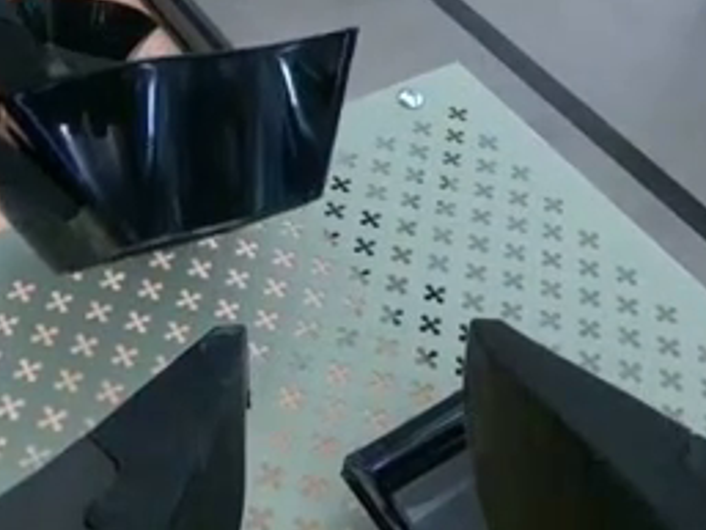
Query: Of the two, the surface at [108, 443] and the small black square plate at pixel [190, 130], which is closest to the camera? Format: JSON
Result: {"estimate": "surface at [108, 443]"}
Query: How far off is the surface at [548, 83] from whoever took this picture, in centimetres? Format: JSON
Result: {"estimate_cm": 194.9}
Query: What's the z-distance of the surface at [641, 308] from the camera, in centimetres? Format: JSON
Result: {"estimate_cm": 27.1}
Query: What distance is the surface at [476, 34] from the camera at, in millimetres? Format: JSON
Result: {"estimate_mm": 2025}
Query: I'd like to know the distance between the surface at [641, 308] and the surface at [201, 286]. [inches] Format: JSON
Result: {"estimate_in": 5.1}
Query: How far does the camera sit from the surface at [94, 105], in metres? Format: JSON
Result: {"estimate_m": 0.174}
